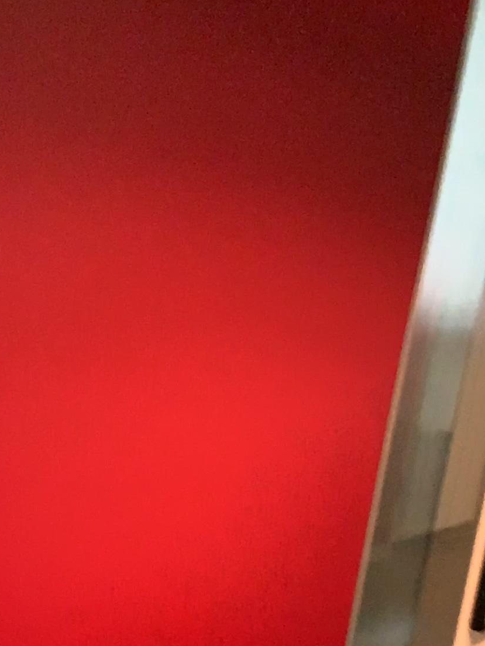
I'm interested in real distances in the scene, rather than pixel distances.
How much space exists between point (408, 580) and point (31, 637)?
1.17m

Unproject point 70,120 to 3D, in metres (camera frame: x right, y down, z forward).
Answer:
(-0.16, -0.19, 0.90)

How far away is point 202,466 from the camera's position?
1167 millimetres

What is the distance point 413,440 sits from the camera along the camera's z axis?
1.99 m

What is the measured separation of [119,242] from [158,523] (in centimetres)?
35

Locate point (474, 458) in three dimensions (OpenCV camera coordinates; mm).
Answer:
(472, 275, 1913)

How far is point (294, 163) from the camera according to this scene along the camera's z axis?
3.97 feet

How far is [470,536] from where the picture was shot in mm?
1939

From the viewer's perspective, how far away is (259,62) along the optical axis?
1.12 meters

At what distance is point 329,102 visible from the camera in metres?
1.24

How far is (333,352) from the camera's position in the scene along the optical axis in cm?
137

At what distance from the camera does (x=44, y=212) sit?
900 millimetres

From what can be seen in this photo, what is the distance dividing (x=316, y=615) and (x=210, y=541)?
1.19 feet

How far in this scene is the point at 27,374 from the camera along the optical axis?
92cm

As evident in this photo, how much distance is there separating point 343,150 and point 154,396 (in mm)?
449

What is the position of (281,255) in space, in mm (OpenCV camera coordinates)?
(50, -85, 1221)
